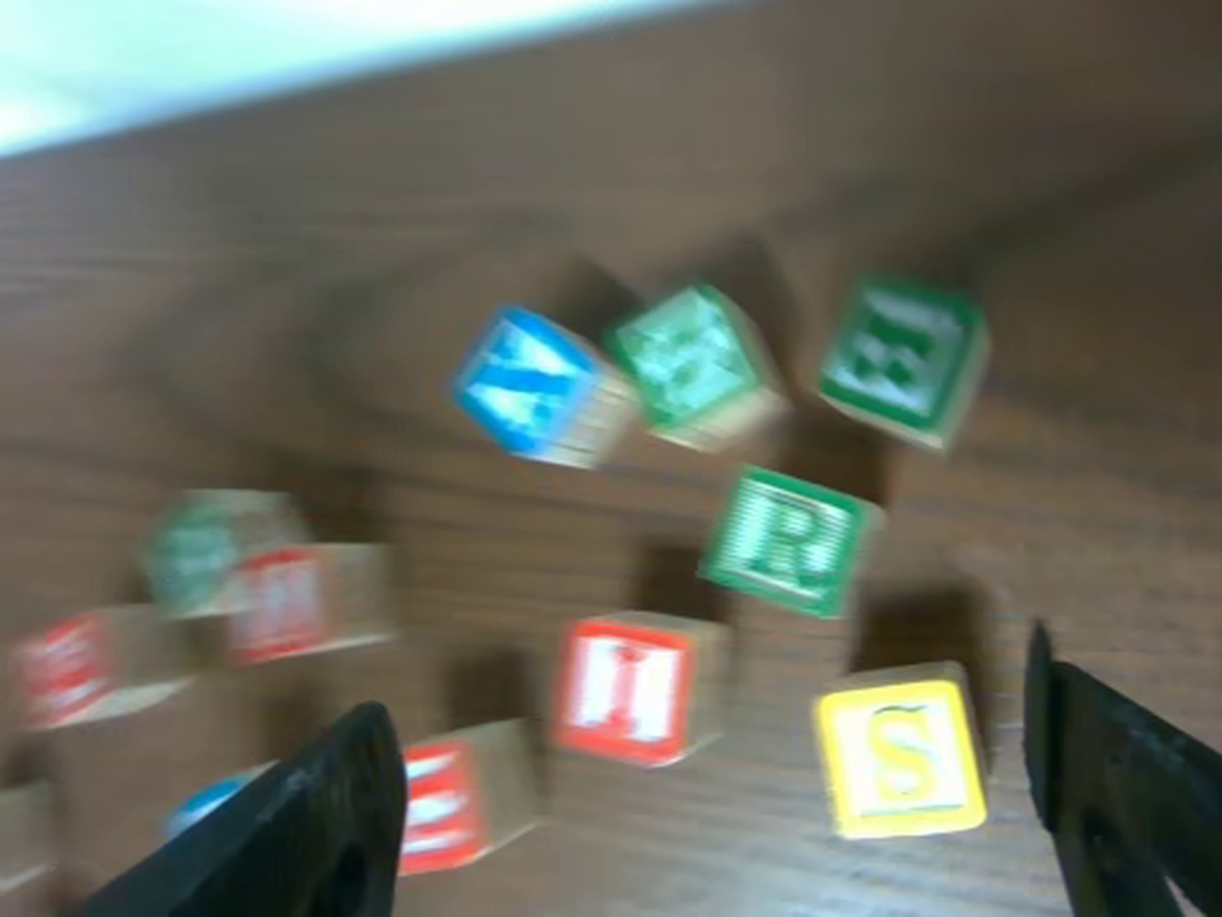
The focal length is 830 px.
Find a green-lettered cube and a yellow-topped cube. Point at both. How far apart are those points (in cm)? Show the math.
Green-lettered cube: pixel (785, 548), depth ≈ 18.9 cm
Yellow-topped cube: pixel (892, 714), depth ≈ 17.6 cm
Gap in the image plane ≈ 4.0 cm
Depth gap = 18.9 − 17.6 = 1.3 cm
Total distance = √(gap in the image plane² + depth gap²) = √(4.0² + 1.3²) = 4.2 cm
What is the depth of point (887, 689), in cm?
17.7
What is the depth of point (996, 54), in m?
0.216
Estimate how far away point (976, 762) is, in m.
0.172
